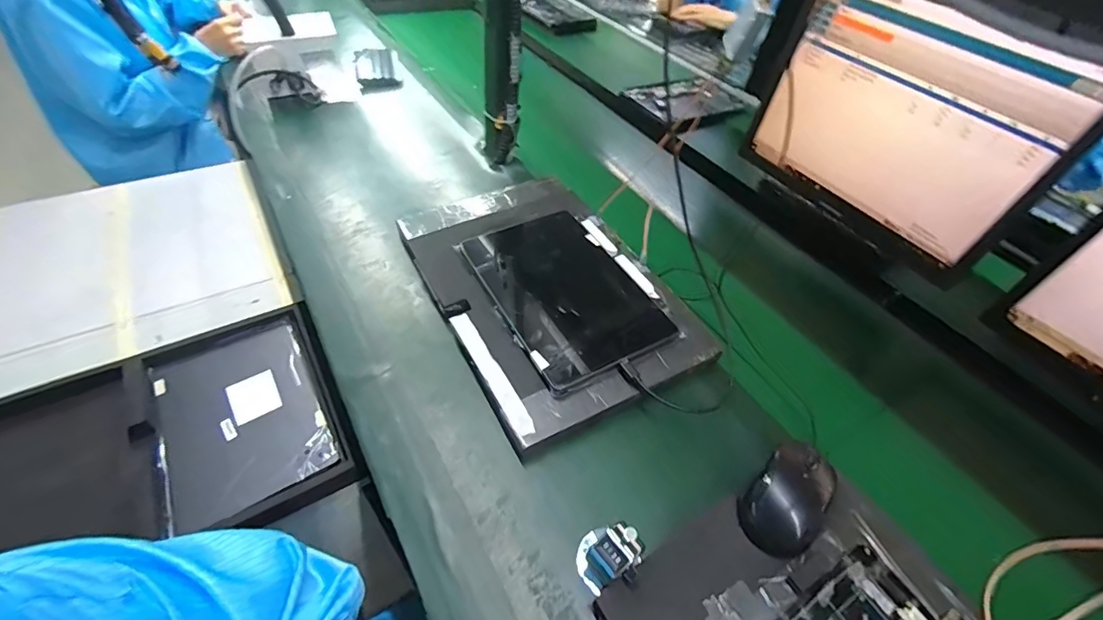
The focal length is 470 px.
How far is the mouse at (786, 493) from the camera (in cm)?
42.3
